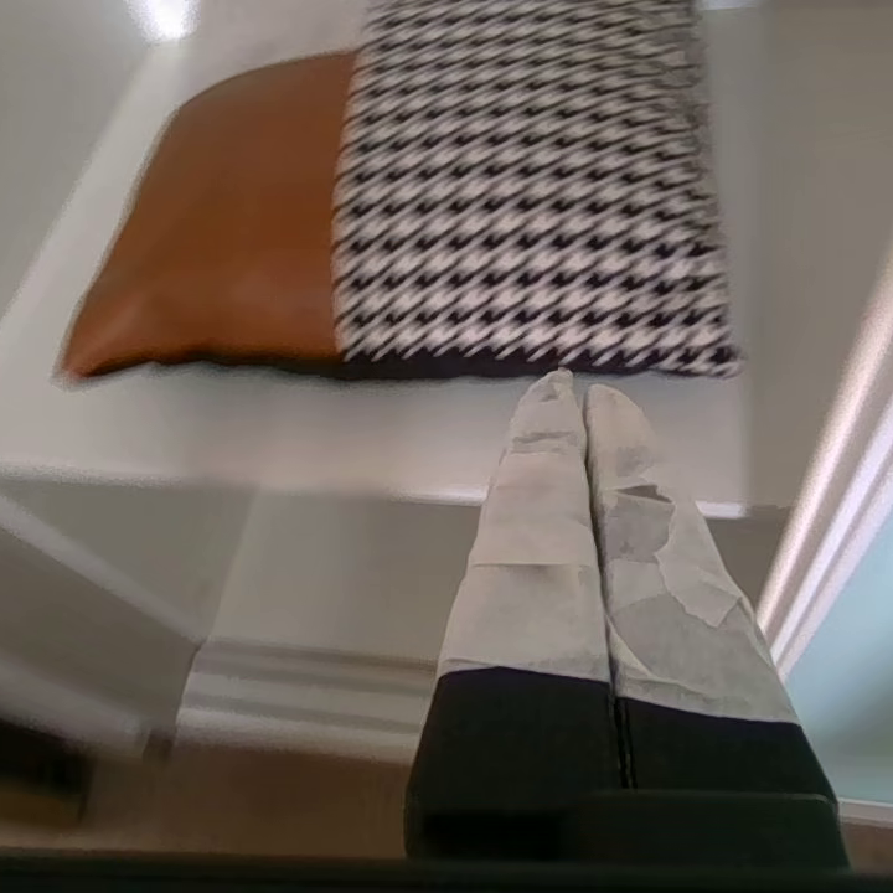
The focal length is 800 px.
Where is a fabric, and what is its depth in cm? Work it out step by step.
Location: (528, 262)
Edges: (337, 187), (712, 187)
Apparent size = 712 - 337 = 375 px
Physical size: about 23.6 cm
Distance from the camera = focal length * physical size / apparent size = 800 * 23.6 / 375 = 50.3 cm
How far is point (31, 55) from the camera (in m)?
0.64
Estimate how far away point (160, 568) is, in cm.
90.0
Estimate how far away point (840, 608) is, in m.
0.36
